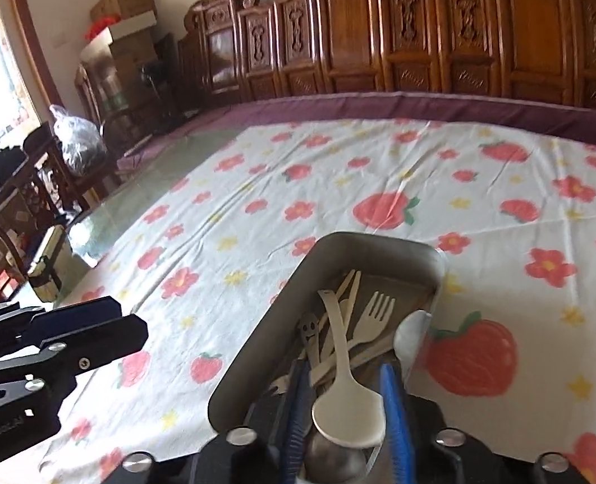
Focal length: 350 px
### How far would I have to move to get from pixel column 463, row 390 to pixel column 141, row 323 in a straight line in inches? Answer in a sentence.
distance from pixel column 463, row 390 to pixel column 141, row 323 is roughly 8.8 in

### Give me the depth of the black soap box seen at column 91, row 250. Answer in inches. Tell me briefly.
I don't see a black soap box.

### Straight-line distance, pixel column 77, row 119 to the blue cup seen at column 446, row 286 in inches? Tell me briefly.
This photo doesn't show any blue cup.

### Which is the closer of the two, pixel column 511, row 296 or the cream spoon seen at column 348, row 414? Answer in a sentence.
From the camera's viewpoint, the closer of pixel column 511, row 296 and the cream spoon seen at column 348, row 414 is the cream spoon seen at column 348, row 414.

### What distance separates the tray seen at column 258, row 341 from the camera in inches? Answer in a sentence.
The distance from the camera to the tray seen at column 258, row 341 is 10.2 in.

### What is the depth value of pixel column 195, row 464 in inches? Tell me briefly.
The depth of pixel column 195, row 464 is 2.6 in.

